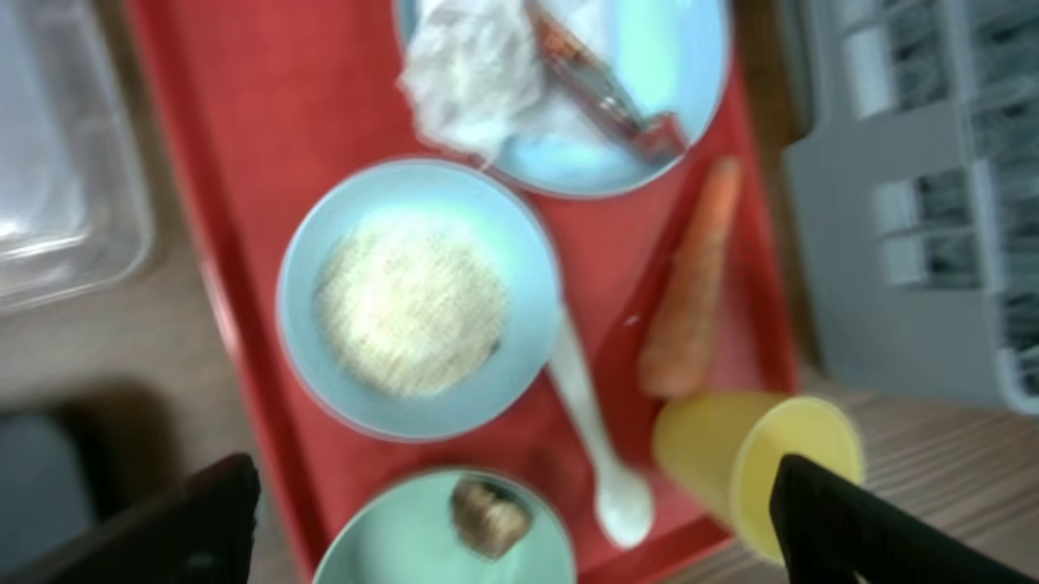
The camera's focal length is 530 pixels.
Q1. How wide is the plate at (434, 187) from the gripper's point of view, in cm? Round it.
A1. 12

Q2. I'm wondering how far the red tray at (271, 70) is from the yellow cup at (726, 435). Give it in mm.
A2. 271

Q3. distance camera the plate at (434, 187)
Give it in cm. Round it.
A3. 24

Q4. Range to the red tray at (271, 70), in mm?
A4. 246

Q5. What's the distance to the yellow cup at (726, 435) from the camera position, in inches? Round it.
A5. 9

